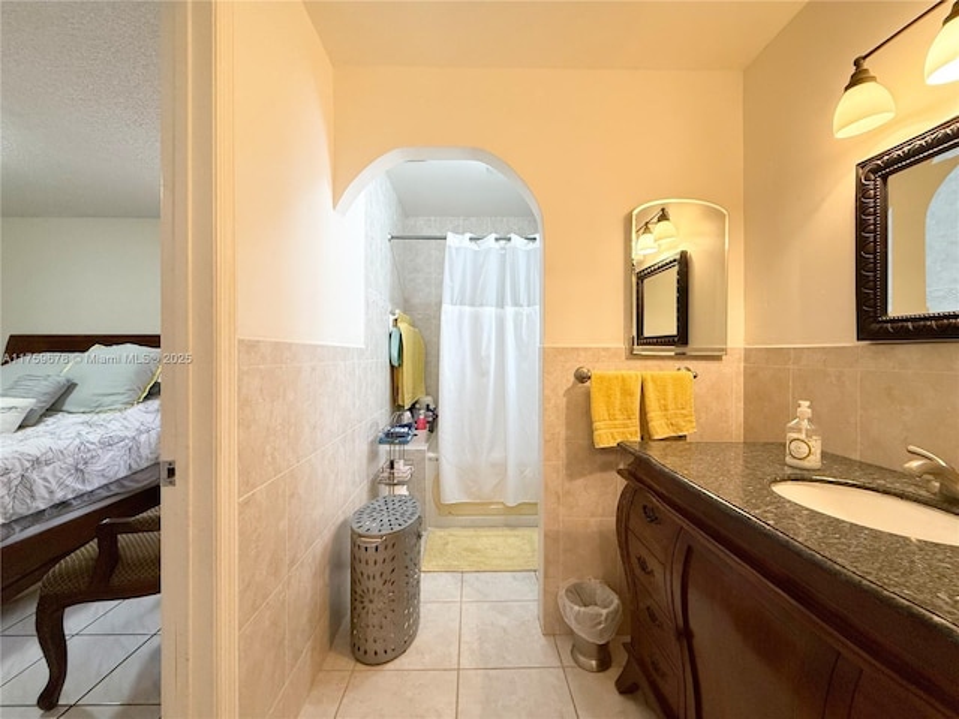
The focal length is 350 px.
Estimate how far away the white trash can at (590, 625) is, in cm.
131.7
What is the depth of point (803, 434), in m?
0.94
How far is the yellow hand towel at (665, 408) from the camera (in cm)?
135.4
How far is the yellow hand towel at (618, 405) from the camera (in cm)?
134.0
